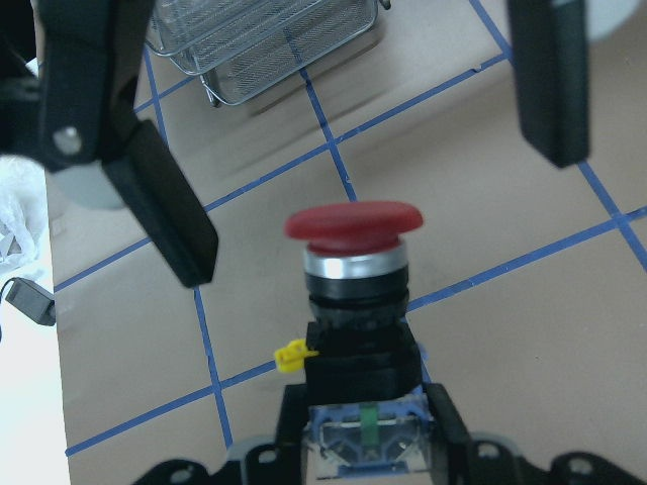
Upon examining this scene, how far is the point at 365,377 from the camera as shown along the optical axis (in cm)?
12.7

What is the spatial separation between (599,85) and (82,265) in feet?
2.37

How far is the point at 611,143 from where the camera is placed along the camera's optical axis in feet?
1.60

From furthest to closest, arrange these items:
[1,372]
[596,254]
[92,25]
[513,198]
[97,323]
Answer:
[1,372], [97,323], [513,198], [596,254], [92,25]

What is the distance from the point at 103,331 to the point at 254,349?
24.0cm

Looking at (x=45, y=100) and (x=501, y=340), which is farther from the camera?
(x=501, y=340)

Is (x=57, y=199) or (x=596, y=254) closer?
(x=596, y=254)

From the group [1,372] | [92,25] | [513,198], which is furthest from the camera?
[1,372]

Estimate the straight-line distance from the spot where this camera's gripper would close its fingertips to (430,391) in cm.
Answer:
2.7

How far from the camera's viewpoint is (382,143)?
0.58 metres

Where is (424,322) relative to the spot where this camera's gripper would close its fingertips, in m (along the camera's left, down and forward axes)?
(-0.091, 0.028, 0.339)

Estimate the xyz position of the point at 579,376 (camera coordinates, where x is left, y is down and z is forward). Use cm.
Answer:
(-23.5, 12.6, 43.6)

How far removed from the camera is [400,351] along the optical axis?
0.422 feet

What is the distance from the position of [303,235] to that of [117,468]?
23.32 inches

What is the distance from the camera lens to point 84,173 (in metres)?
0.10

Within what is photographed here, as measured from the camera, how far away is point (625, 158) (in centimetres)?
47.9

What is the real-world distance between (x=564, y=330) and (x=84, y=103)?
18.47 inches

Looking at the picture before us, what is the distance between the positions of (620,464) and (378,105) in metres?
0.46

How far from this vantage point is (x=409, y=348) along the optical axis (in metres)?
0.13

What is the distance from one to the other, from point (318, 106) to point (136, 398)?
45.0 cm

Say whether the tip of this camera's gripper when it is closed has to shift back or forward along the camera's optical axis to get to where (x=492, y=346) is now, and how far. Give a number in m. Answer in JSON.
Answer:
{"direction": "forward", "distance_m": 0.309}

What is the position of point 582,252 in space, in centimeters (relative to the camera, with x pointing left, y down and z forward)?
(-25.4, 1.0, 46.6)

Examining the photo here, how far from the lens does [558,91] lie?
3.83 inches

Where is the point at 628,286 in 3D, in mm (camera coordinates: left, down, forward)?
(-286, 43, 443)

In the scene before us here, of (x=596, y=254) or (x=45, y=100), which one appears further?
(x=596, y=254)

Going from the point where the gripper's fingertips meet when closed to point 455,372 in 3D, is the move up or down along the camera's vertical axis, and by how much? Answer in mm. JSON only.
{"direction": "down", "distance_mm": 74}

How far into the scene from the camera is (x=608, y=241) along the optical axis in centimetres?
46.1
